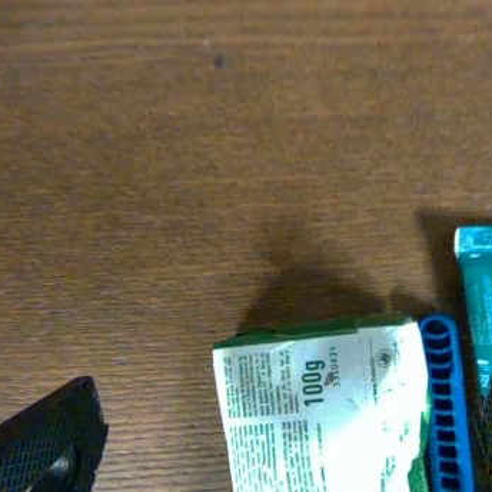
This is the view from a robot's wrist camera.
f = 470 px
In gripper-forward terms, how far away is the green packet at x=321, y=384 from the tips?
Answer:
0.018 m.
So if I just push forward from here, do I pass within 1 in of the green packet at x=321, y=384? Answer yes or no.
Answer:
Yes.
